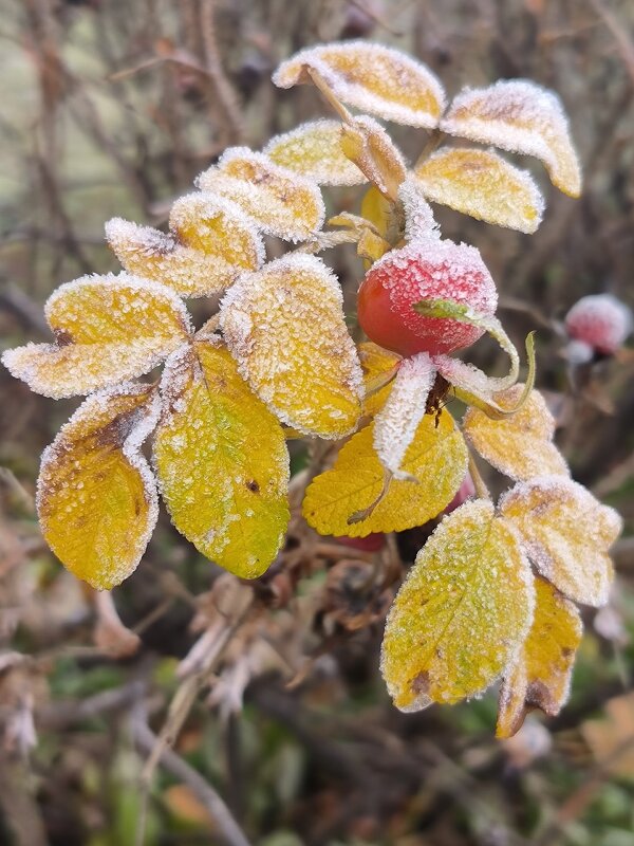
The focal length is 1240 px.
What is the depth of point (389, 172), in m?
0.218
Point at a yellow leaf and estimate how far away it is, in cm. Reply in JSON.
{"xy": [222, 462], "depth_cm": 20.3}
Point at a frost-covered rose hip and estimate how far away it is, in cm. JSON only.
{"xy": [423, 284], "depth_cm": 20.3}
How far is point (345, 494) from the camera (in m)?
0.219
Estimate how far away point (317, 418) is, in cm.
19.8
